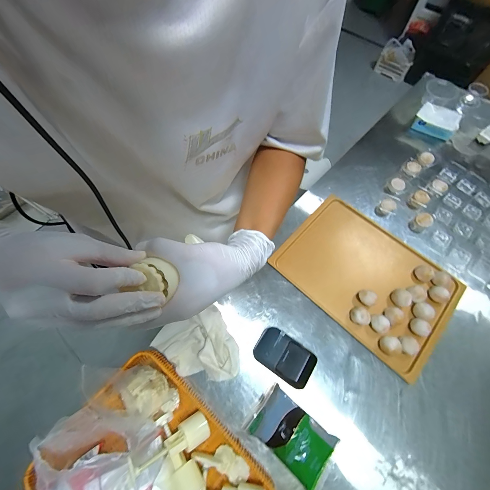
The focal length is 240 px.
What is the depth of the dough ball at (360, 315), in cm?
57.4
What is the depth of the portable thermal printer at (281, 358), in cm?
53.8
